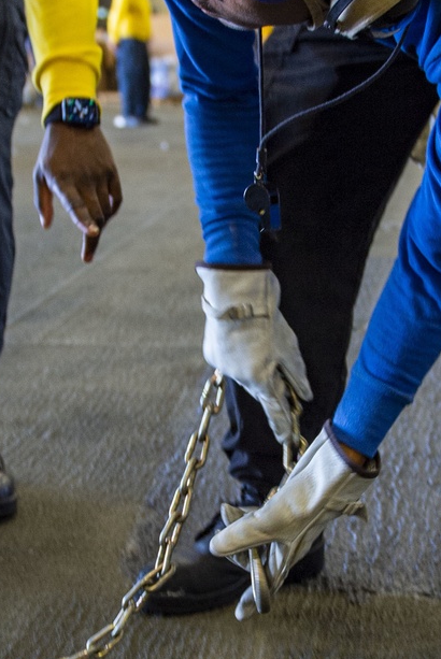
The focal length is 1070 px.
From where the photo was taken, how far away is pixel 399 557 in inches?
83.0

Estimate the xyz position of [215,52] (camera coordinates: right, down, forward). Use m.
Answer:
(-0.01, -0.45, 1.72)

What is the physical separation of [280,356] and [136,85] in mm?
11823

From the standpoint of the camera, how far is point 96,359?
3.46 m

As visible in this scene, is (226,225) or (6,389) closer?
(226,225)

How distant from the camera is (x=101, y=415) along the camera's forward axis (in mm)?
2931

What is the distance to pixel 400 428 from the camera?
2.82 m

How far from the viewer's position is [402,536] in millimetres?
2198

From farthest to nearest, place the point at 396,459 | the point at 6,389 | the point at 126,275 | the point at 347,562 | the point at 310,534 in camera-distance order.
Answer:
the point at 126,275 > the point at 6,389 > the point at 396,459 > the point at 347,562 > the point at 310,534

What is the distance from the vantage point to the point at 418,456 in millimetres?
2634

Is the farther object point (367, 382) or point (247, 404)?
point (247, 404)

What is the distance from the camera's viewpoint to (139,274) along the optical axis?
15.7ft

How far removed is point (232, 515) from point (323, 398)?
0.92 ft

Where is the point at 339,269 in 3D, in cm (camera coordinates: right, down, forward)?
(20, -11, 185)

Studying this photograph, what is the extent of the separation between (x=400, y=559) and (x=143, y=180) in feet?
20.8

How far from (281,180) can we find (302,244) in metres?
0.12

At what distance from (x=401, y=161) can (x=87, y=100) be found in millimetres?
625

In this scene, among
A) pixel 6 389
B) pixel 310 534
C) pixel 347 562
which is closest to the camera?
pixel 310 534

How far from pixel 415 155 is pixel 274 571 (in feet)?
2.46

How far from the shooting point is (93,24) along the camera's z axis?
2.11 meters

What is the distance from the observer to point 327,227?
183cm

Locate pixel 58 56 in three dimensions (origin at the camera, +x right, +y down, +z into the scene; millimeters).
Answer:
(-318, -537, 2073)

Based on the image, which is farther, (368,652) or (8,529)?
(8,529)
